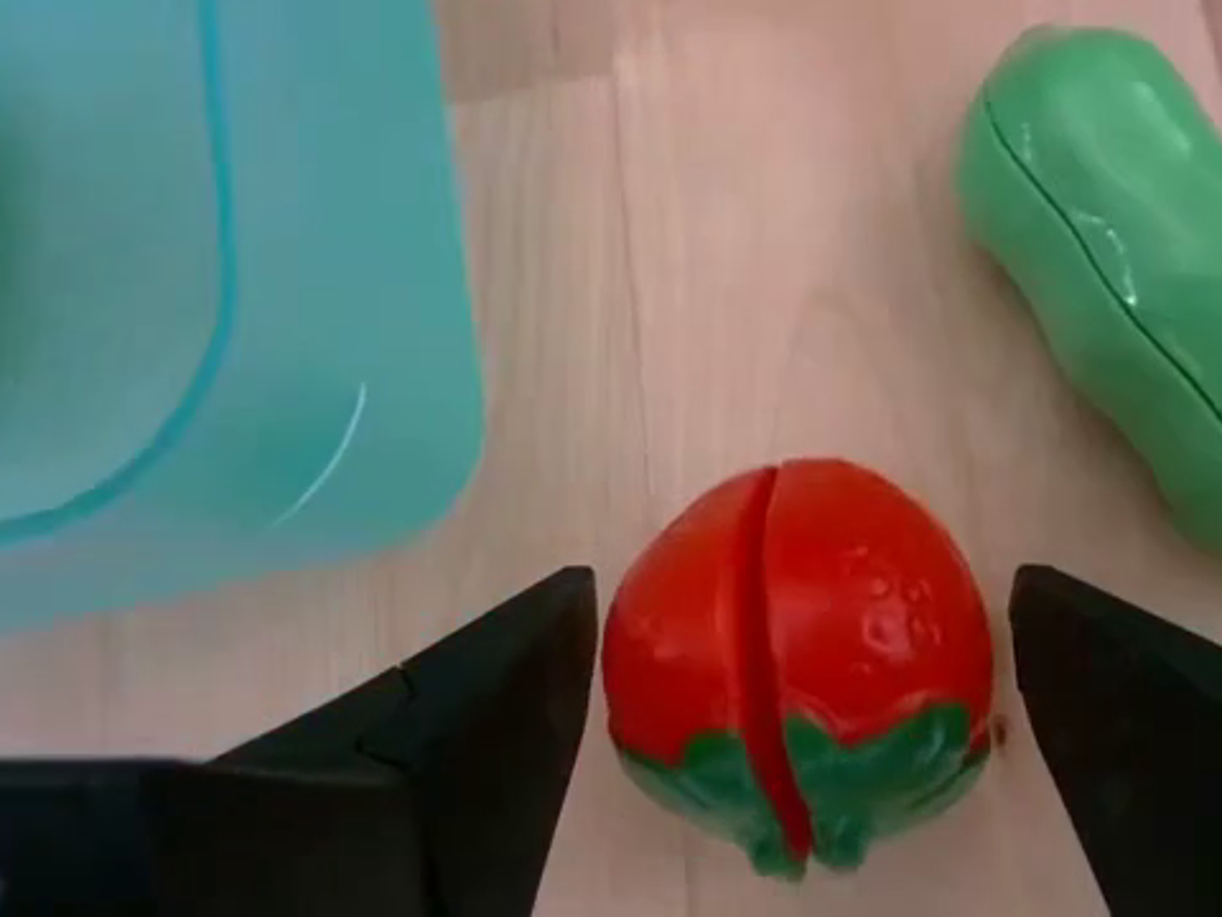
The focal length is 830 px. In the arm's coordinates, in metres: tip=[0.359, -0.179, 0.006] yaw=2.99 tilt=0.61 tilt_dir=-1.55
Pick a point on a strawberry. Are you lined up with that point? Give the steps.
Strawberry: at (800, 661)
Where the gripper would land if it went straight down: (788, 611)
Gap right in the picture ≈ 0.002 m
Gap up in the picture ≈ -0.008 m
Picture right, in the arm's axes = (cos(yaw), sin(yaw)) = (cos(2.99), sin(2.99)) = (-0.989, 0.151)
Picture up, in the arm's axes = (-sin(yaw), cos(yaw)) = (-0.151, -0.989)
Move = gap right × picture right + gap up × picture up = 0.002 × (-0.989, 0.151) + (-0.008) × (-0.151, -0.989) = (-0.001, 0.008) m
New position = tip + move = (0.359, -0.179) + (-0.001, 0.008) = (0.358, -0.171) m
Length of the move = √((-0.001)² + 0.008²) = 0.008 m
Lined up (within 0.02 m)? 0.008 < 0.02, so yes
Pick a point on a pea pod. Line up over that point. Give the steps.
Pea pod: at (1215, 317)
Where the gripper would land if it went straight down: (788, 611)
Gap right in the picture ≈ 0.046 m
Gap up in the picture ≈ 0.027 m
Picture right, in the arm's axes = (cos(yaw), sin(yaw)) = (cos(2.99), sin(2.99)) = (-0.989, 0.151)
Picture up, in the arm's axes = (-sin(yaw), cos(yaw)) = (-0.151, -0.989)
Move = gap right × picture right + gap up × picture up = 0.046 × (-0.989, 0.151) + 0.027 × (-0.151, -0.989) = (-0.050, -0.020) m
New position = tip + move = (0.359, -0.179) + (-0.050, -0.020) = (0.309, -0.199) m
Length of the move = √((-0.050)² + (-0.020)²) = 0.054 m
Lined up already (within 0.02 m)? 0.054 ≥ 0.02, so no
